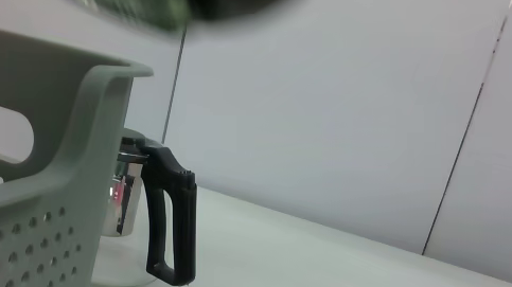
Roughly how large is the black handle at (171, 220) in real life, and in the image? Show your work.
True size ≈ 10.7 cm
Opposite edges: (168, 149), (174, 285)
Size in pixels = √((174 - 168)² + (285 - 149)²) = 136 px
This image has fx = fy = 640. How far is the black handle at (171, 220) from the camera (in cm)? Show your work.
Depth = focal length · true size / size in pixels = 640 · 10.7 / 136 = 50.4 cm
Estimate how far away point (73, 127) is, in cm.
22.8
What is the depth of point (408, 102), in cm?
80.6
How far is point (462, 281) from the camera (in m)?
0.75
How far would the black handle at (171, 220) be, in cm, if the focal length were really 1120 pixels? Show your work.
Depth = focal length · true size / size in pixels = 1120 · 10.7 / 136 = 88.1 cm
